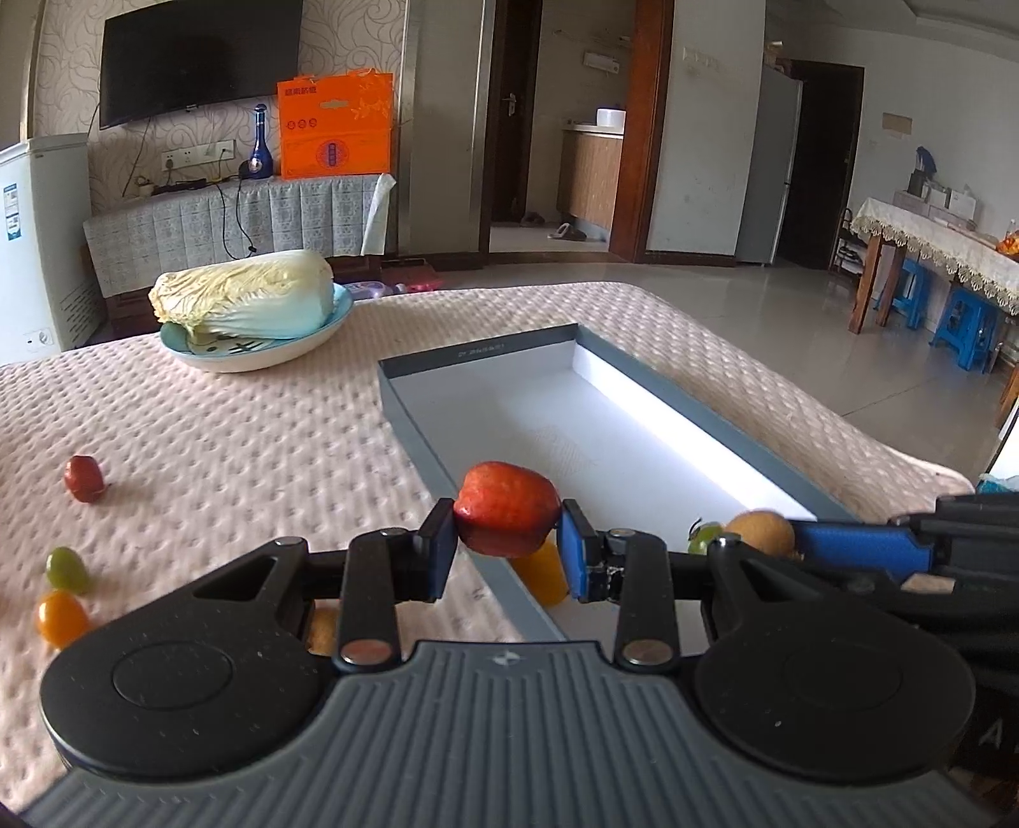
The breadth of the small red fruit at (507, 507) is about 31 millimetres.
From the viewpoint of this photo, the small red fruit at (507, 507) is 139 millimetres away.
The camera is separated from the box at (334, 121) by 1361 millimetres.
